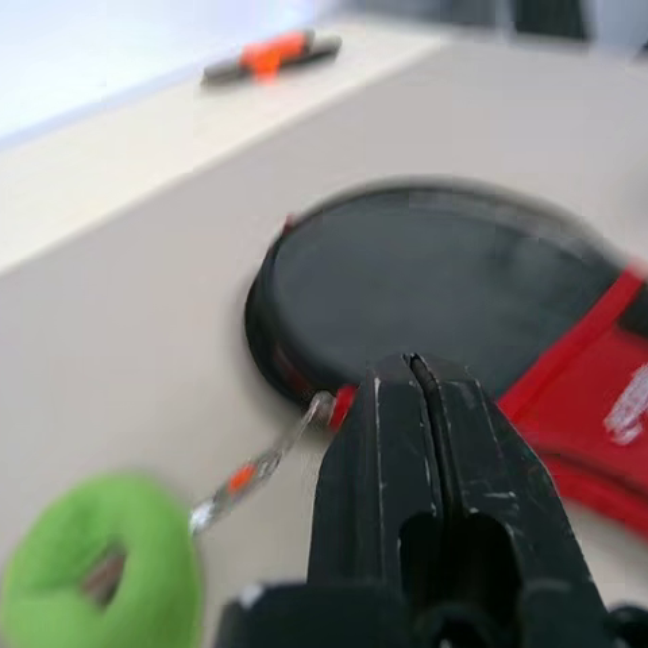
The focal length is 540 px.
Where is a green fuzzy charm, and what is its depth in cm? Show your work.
Location: (124, 512)
Edges: (10, 560), (197, 560)
Size in pixels = 197 − 10 = 187 px
Actual size ≈ 6.5 cm
Depth = focal length × actual size / size in pixels = 540 × 6.5 / 187 = 18.8 cm
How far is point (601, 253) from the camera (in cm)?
28.3
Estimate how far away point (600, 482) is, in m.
0.181
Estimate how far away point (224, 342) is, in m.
0.269
